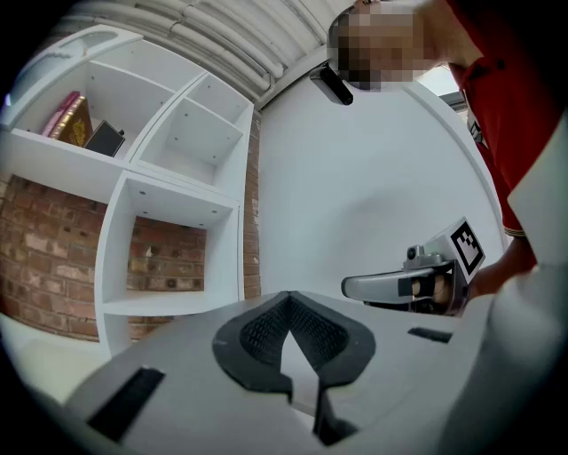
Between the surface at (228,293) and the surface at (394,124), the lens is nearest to the surface at (228,293).
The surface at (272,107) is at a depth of 114.6 centimeters.
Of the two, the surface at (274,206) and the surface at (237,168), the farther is the surface at (274,206).
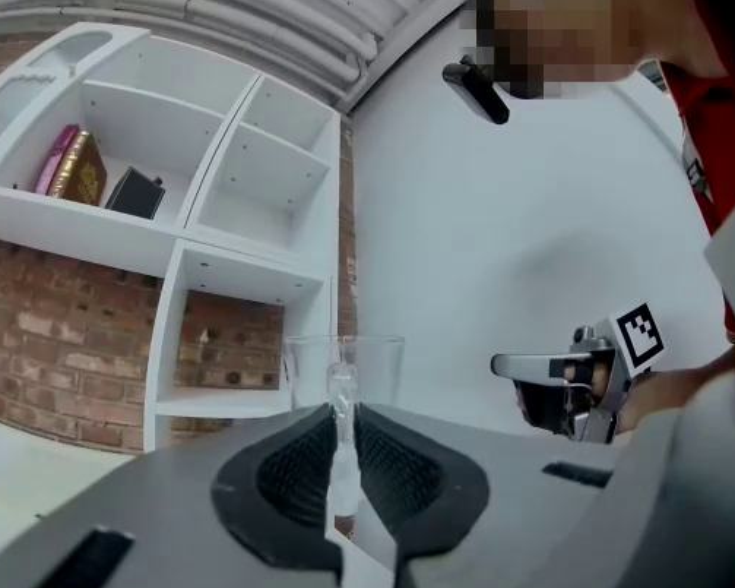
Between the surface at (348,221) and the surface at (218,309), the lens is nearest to the surface at (218,309).
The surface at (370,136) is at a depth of 111.1 centimeters.
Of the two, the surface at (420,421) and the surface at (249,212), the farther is the surface at (249,212).
